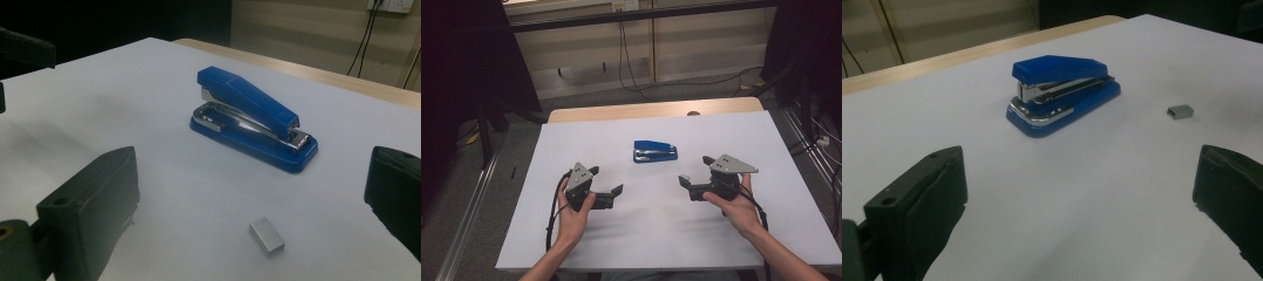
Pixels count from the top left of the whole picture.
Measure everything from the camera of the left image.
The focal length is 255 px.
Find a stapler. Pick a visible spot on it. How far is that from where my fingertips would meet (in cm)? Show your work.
Where the fingertips would meet: pixel (247, 154), depth ≈ 11.2 cm
Stapler: pixel (252, 117), depth ≈ 23.8 cm
Ahead = object depth − fingertip depth = 23.8 − 11.2 = 12.6 cm
Right of the fingertips ≈ 1.4 cm
Down from the fingertips ≈ -2.7 cm
Total distance = √(ahead² + right² + down²) = √(12.6² + 1.4² + (-2.7)²) = 13.0 cm
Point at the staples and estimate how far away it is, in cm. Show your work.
Position in the image: (267, 234)
Opposite edges: (255, 220), (277, 251)
Span in the image = √((277 − 255)² + (251 − 220)²) = 38 px
Physical span ≈ 2.5 cm
Distance from the camera = focal length × physical span ÷ span in the image = 255 × 2.5 ÷ 38 = 16.8 cm
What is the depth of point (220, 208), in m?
0.195
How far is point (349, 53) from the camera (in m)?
1.288
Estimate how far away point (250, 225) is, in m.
0.176
